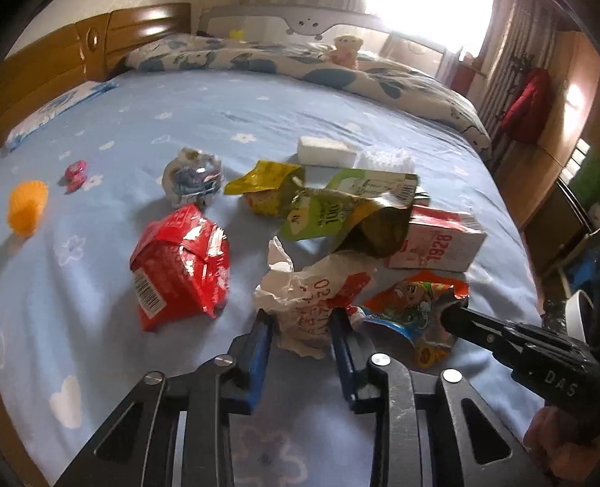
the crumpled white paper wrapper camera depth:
116 mm.
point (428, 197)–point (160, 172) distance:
330 mm.
